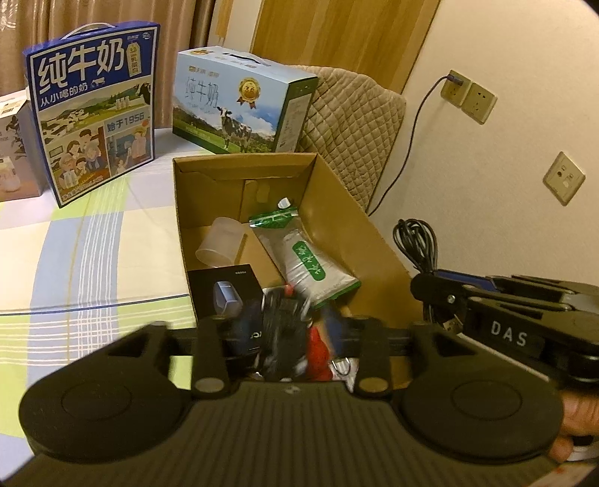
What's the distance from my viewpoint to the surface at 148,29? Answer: 30.2 cm
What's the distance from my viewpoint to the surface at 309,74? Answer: 46.8 cm
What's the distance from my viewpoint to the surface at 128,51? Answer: 30.3 cm
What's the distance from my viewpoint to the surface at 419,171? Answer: 76.9 cm
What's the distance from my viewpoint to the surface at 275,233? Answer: 40.3 cm
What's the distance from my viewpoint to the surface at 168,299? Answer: 33.0 cm
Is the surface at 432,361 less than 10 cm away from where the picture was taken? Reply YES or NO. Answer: YES
